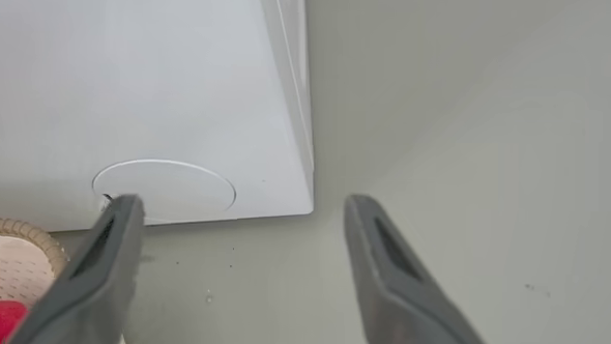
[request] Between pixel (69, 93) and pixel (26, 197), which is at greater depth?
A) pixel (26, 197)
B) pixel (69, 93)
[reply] A
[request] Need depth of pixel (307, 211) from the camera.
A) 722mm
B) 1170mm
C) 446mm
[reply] C
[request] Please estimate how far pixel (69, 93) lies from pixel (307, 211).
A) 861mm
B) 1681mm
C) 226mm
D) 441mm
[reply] C
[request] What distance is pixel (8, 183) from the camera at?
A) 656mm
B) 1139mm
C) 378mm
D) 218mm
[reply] C
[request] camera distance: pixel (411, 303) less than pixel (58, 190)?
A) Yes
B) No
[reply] A
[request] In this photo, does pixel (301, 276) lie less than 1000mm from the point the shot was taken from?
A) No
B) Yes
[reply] B
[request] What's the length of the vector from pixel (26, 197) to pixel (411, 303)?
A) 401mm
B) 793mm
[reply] A
